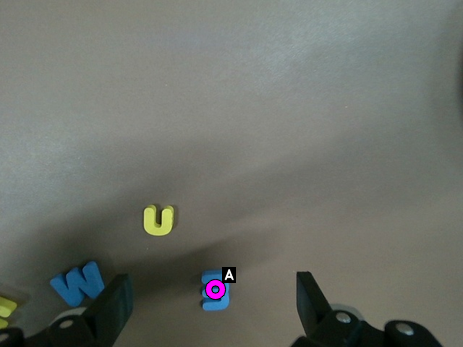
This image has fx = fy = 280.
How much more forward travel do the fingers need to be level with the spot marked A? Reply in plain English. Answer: Still 7.9cm.
